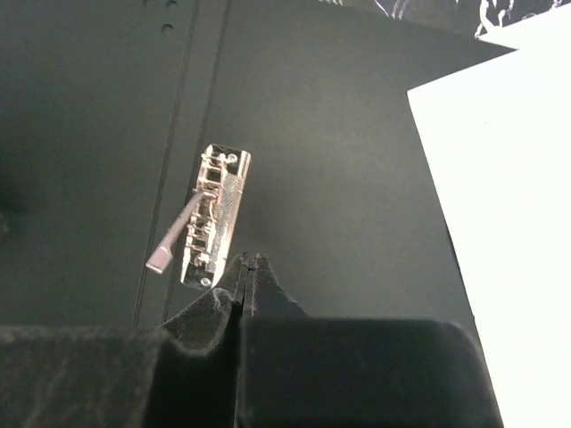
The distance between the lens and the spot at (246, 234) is 26.4 cm.
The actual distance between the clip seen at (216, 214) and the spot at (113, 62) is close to 12.0 cm.
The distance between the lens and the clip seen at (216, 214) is 25.8 cm.
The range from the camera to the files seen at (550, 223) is 26.8 cm.
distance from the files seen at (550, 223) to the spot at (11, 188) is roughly 37.1 cm
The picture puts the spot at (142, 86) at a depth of 25.0 cm.
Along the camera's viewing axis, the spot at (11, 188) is 25.8 cm out.
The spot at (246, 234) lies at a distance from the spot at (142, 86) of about 12.0 cm.
